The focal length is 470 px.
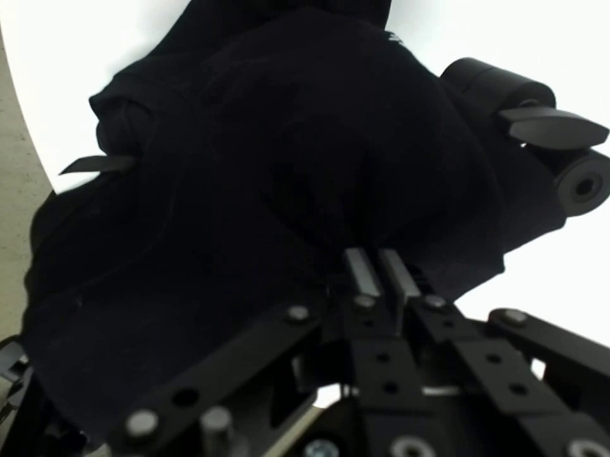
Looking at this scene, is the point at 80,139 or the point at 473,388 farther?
the point at 80,139

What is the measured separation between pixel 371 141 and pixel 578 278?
45.2 centimetres

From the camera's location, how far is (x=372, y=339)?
0.105 m

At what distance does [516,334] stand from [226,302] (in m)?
0.106

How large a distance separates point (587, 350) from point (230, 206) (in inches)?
5.02

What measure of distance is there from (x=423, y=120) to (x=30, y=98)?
319 mm

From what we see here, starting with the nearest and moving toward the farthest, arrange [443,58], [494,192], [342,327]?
[342,327] < [494,192] < [443,58]

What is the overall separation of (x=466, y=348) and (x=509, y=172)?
0.087 meters

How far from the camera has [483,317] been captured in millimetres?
535

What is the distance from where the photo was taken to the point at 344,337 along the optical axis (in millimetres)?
115

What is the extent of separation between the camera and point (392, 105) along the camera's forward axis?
18.3 cm

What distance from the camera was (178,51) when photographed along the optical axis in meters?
0.328

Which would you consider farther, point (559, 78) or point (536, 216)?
point (559, 78)

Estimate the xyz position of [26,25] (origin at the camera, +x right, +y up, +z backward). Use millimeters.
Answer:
(-199, 146, -326)

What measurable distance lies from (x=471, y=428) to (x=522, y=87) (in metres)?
0.130

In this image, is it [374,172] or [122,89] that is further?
[122,89]

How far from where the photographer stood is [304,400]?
12.2cm

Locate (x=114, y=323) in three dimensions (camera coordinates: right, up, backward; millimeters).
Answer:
(-79, -39, -190)

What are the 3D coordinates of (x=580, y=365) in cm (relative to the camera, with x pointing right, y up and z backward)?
(6.2, -3.1, -10.8)

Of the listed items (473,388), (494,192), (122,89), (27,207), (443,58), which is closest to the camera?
(473,388)

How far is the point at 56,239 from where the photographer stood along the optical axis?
0.735 feet

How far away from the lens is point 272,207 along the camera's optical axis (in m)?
0.184

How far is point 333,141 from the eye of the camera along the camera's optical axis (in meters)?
0.178
